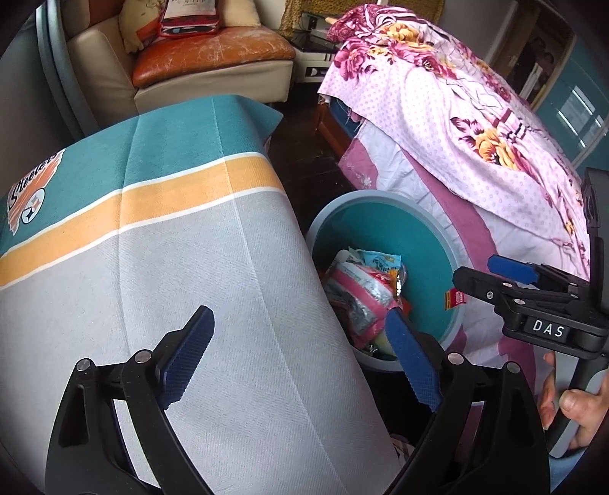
pixel 175,118 distance from lens:
248 millimetres.
pixel 290,336 observed depth:
159 millimetres.
depth diff pixel 371,201 - pixel 210,307:
150 millimetres.
measured depth of pixel 324,324:
167 millimetres.
measured depth of pixel 200,408:
126 millimetres.
pixel 226,169 depth from viewpoint:
216 millimetres.
